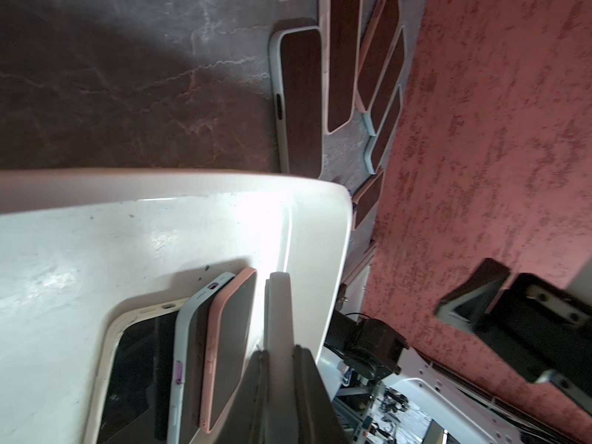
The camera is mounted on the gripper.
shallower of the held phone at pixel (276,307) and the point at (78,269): The held phone at pixel (276,307).
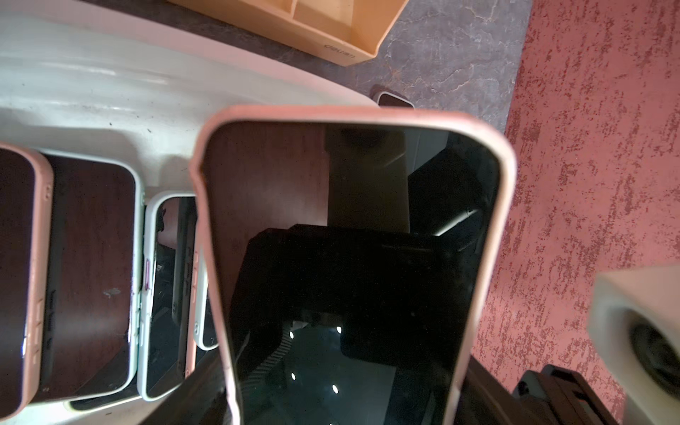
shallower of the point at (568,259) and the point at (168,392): The point at (168,392).
